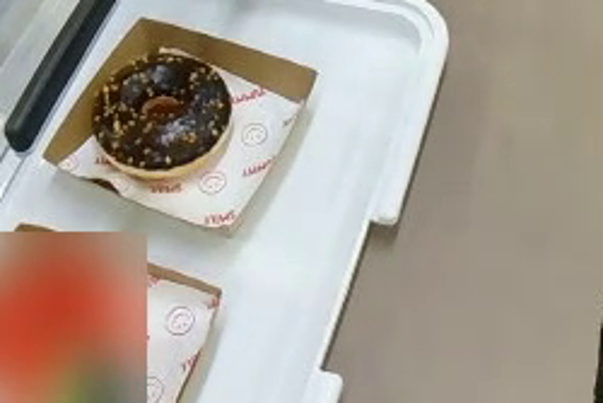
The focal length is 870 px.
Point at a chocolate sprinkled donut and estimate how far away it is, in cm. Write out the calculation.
Location: (165, 112)
Edge pixels: (107, 153), (219, 73)
Apparent size = sqrt((219 - 107)^2 + (153 - 73)^2) = 138 px
True size ≈ 9.3 cm
Distance = focal length * true size / apparent size = 870 * 9.3 / 138 = 58.6 cm
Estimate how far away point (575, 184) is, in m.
0.539
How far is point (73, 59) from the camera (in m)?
0.389
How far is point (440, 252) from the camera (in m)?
0.522
